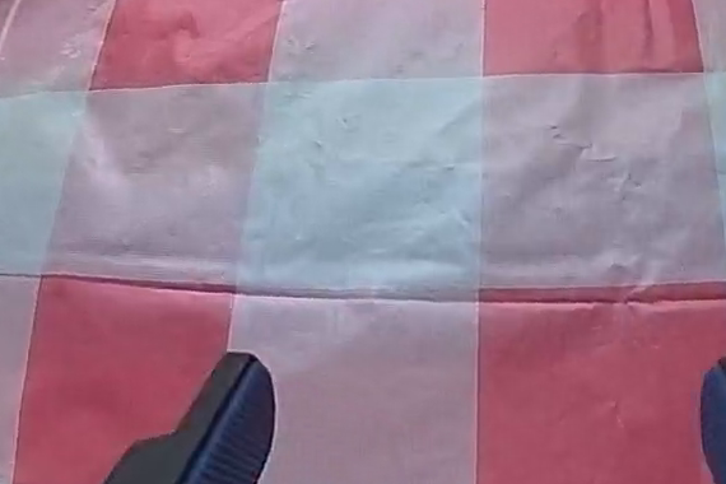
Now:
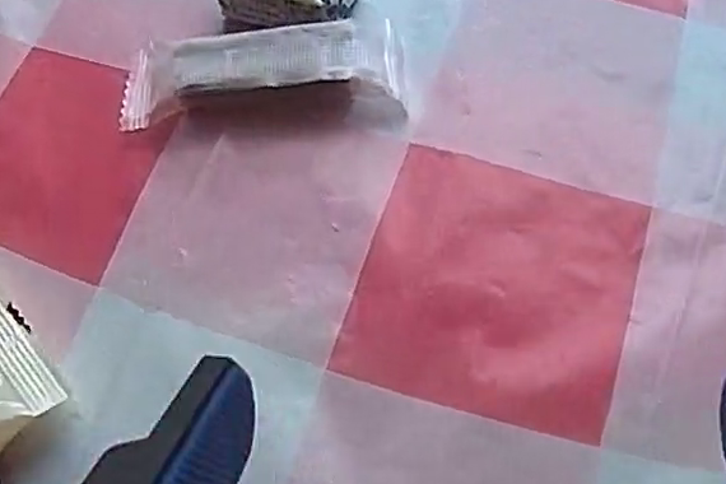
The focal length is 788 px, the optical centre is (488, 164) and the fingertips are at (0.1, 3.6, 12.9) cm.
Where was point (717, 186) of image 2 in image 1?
out of view
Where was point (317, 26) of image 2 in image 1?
out of view
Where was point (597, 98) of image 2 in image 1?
out of view
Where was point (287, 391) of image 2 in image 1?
[67, 111]
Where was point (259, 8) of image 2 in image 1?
out of view
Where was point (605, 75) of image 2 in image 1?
out of view
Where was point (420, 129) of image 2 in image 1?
out of view
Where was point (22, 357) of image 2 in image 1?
out of view
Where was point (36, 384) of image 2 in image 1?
out of view
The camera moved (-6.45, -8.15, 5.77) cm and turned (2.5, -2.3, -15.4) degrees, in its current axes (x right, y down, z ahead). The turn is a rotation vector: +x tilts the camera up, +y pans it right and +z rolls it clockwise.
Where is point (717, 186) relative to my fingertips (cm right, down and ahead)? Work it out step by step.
Same point in image 1: out of view, so can't triangulate
Depth by eye ~ 17.5 cm
Right of the camera = (x - centre x) * depth / focal length = (717 - 488) * 17.5 / 788 = 5.1 cm
Down from the camera = (y - centre y) * depth / focal length = (186 - 164) * 17.5 / 788 = 0.5 cm
Offset = (right, down, depth) - fingertips = (5.1, 0.5, 17.5) - (0.1, 3.6, 12.9) = (5.0, -3.1, 4.6) cm
Would the fingertips close on that exact spot? no
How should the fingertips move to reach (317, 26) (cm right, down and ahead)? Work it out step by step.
Same point in image 1: out of view, so can't triangulate
Depth by eye ~ 17.8 cm
Right of the camera ~ -4.0 cm
Down from the camera ~ -3.2 cm
Offset = (right, down, depth) - fingertips = (-4.0, -3.2, 17.8) - (0.1, 3.6, 12.9) = (-4.1, -6.8, 4.9) cm
Would the fingertips close on that exact spot? no
